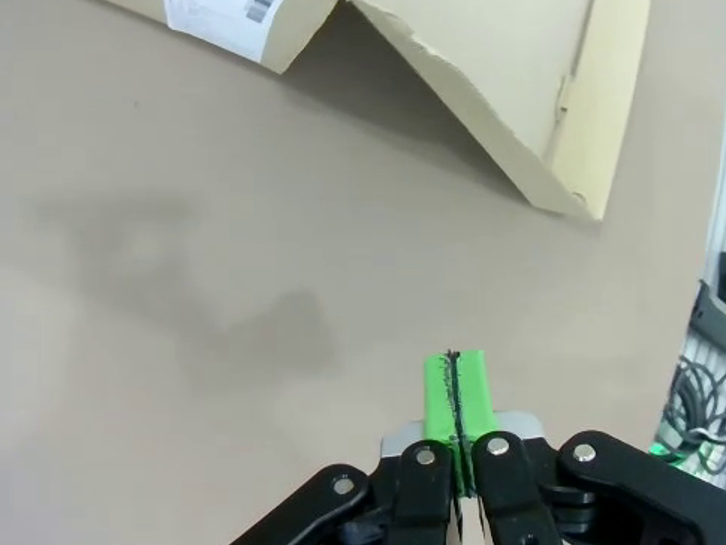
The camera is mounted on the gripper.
Need depth of the surface at [142, 521] from the camera.
(A) 267 millimeters
(B) 398 millimeters
(C) 179 millimeters
A
Need depth of the surface at [330, 455] from the camera.
(A) 97 millimeters
(B) 171 millimeters
(C) 303 millimeters
(D) 536 millimeters
C
Need depth of the surface at [241, 222] from the camera.
(A) 278 millimeters
(B) 496 millimeters
A
Need depth of the surface at [102, 484] from the camera.
(A) 130 millimeters
(B) 1023 millimeters
(C) 514 millimeters
(D) 259 millimeters
D
Need depth of the surface at [213, 315] from the camera.
(A) 189 millimeters
(B) 276 millimeters
B
Need depth of the surface at [503, 436] from the camera.
(A) 110 millimeters
(B) 179 millimeters
A
Compute the depth of the surface at [226, 177] in camera coordinates.
(A) 134 millimeters
(B) 274 millimeters
(C) 66 millimeters
B
